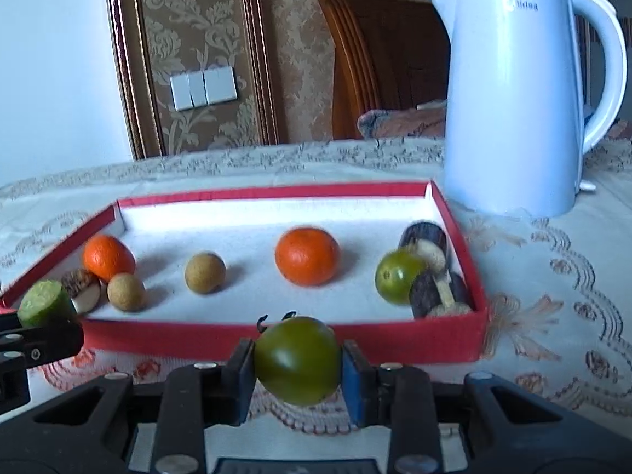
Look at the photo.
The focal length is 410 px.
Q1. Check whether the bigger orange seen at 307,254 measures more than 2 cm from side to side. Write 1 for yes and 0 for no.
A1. 1

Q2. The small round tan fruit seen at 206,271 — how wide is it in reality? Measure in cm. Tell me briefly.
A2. I'd estimate 2.9 cm.

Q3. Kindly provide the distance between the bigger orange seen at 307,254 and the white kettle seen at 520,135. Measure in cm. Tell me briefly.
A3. Approximately 23.0 cm.

